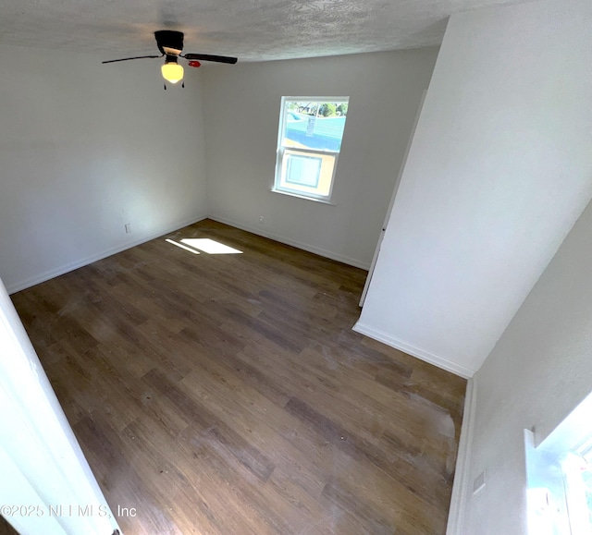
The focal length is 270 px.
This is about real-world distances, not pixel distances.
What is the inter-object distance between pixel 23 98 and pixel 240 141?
7.06 ft

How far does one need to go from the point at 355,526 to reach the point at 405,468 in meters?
0.42

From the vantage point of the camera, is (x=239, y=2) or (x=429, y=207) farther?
(x=429, y=207)

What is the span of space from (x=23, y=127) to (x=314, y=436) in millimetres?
3456

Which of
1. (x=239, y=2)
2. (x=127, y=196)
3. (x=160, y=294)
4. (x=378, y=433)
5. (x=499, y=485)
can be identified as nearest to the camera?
(x=499, y=485)

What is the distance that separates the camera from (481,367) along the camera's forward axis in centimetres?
201

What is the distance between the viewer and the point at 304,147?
3.38m

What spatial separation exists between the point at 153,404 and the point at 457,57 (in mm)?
2752

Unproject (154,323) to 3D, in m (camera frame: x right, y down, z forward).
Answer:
(-1.25, 0.50, 2.33)

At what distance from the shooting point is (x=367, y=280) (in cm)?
268

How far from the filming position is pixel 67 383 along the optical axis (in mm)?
1797

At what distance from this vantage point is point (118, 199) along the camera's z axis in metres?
3.23

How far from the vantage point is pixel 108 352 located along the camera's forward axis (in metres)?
2.04

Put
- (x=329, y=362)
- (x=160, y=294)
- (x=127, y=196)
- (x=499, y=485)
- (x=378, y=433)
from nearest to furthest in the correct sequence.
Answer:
(x=499, y=485), (x=378, y=433), (x=329, y=362), (x=160, y=294), (x=127, y=196)

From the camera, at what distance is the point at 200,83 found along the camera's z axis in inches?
143

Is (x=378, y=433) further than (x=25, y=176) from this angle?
No

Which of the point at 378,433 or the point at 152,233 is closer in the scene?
the point at 378,433

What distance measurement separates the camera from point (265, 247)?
12.5 feet

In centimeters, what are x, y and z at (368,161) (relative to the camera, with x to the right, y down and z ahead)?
(82, -119, 298)

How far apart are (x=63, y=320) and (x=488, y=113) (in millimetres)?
3463

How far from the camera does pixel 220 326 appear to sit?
237 cm

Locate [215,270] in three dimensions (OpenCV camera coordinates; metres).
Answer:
(-0.95, 0.03, 3.17)

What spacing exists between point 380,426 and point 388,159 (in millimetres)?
2514
